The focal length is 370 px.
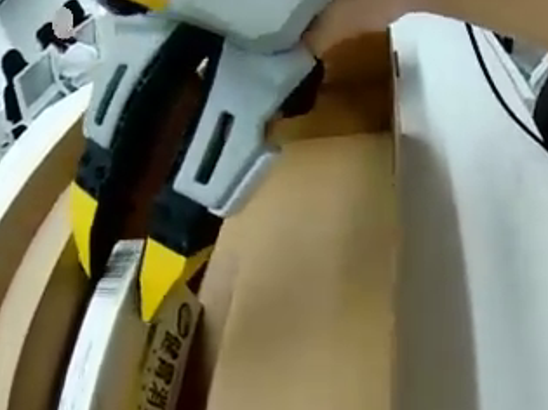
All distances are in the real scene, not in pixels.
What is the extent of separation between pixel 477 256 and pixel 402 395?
0.099m

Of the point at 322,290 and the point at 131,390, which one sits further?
the point at 322,290

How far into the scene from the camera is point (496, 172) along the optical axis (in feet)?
0.800

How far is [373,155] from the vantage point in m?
0.275

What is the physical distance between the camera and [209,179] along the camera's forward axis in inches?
5.30

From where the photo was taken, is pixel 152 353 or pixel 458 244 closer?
pixel 152 353

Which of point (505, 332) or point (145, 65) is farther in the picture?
point (505, 332)

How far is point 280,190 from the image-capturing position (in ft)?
0.912

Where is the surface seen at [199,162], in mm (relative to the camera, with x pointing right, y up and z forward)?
(-28, 16, 133)

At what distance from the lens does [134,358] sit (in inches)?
6.24

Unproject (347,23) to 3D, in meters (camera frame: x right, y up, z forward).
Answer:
(0.023, 0.073, 0.132)

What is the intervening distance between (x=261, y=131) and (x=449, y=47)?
0.433m

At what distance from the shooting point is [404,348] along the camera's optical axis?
0.560ft

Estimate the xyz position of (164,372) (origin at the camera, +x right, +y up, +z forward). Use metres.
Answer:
(-0.064, -0.084, 0.178)

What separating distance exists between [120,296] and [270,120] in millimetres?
105

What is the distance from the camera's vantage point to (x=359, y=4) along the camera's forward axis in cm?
13.1

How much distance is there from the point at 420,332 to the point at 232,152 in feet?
0.436

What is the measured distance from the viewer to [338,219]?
24.0 cm

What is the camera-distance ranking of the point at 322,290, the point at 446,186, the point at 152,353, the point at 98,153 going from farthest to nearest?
the point at 446,186
the point at 322,290
the point at 152,353
the point at 98,153

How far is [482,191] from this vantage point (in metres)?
0.233

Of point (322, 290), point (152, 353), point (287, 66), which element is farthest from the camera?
point (322, 290)

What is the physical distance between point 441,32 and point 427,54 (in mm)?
109

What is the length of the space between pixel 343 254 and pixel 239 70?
13.6 cm
